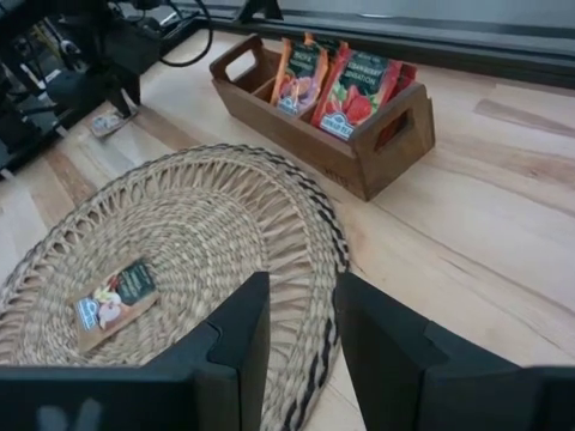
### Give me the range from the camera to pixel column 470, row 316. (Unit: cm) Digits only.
22.5

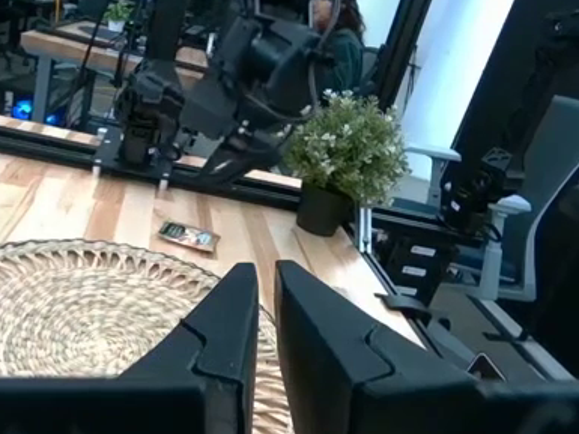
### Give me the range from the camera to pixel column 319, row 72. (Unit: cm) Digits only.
49.6

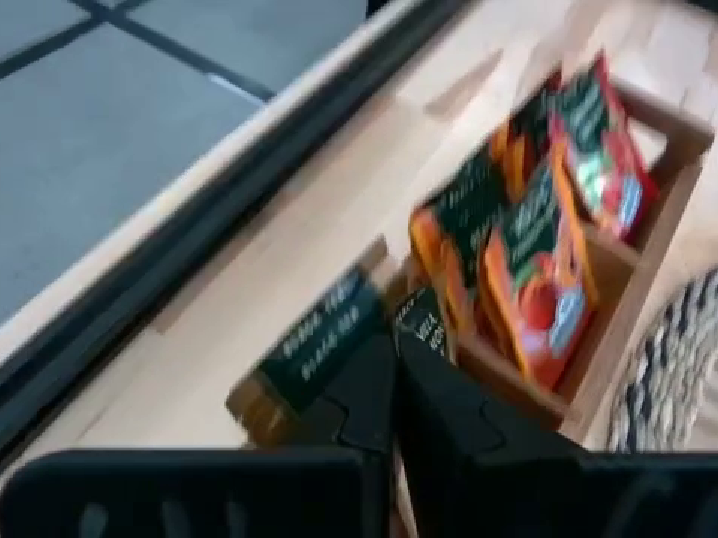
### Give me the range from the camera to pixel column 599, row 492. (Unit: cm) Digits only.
3.5

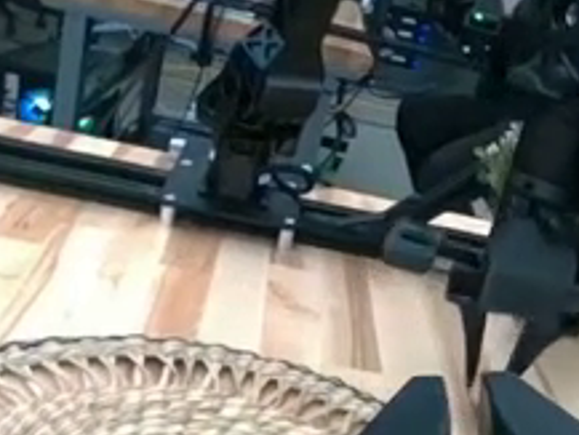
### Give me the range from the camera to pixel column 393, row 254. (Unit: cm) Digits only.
56.3

